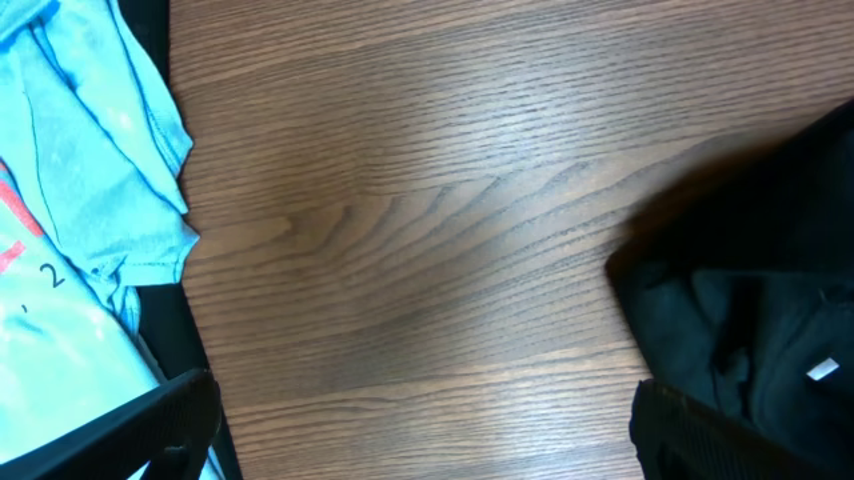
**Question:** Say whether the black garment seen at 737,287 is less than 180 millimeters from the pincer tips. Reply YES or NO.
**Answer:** NO

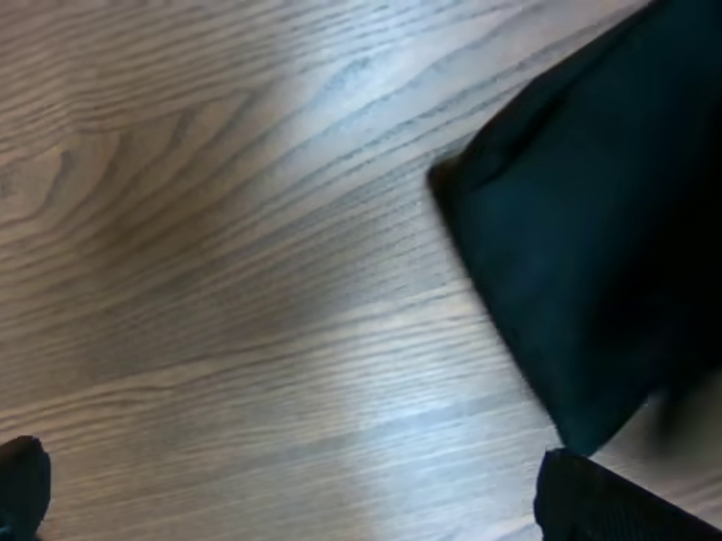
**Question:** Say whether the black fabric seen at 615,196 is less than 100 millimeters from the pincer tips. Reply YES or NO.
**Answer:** NO

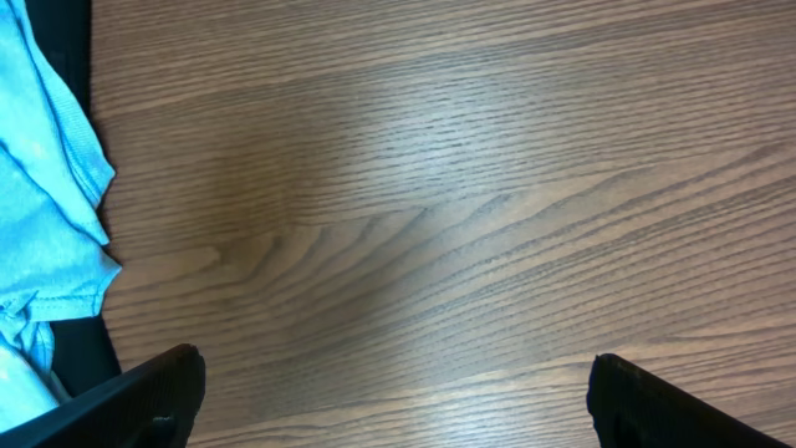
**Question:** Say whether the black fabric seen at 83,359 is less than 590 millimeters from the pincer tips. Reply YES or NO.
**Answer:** YES

